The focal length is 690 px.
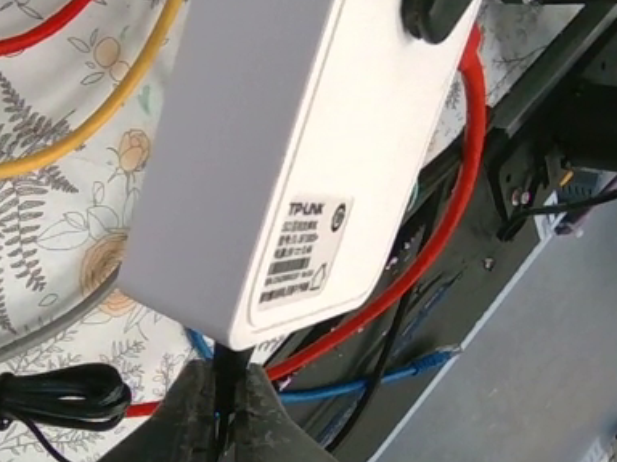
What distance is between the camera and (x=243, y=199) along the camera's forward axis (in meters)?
0.098

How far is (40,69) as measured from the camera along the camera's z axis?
10.76 inches

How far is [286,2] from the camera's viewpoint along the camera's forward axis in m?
0.096

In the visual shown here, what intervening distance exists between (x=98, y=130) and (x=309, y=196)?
21.5 cm

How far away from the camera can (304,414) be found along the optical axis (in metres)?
0.436

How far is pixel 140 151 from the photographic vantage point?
314 mm

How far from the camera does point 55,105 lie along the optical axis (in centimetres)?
28.0

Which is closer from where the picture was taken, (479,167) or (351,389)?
(351,389)

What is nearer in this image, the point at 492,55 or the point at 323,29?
the point at 323,29

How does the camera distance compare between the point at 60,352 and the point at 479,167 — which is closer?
the point at 60,352

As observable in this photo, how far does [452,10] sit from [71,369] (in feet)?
0.417

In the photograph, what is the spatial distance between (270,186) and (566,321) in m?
0.640

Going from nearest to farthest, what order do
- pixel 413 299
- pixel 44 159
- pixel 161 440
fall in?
pixel 161 440
pixel 44 159
pixel 413 299

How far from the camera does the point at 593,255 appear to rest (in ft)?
2.252

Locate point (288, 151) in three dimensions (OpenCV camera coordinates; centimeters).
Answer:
(-0.3, -1.1, 9.6)

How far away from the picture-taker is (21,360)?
0.958 feet

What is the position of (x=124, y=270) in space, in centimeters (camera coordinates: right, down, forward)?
(-2.9, 0.6, 10.6)

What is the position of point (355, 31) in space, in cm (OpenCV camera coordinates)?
(0.6, -2.8, 10.1)

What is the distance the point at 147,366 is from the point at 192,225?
26.0cm

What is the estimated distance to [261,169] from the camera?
97mm

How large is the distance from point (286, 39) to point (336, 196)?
0.029 meters

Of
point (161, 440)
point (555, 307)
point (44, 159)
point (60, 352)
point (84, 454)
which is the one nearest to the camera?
point (161, 440)
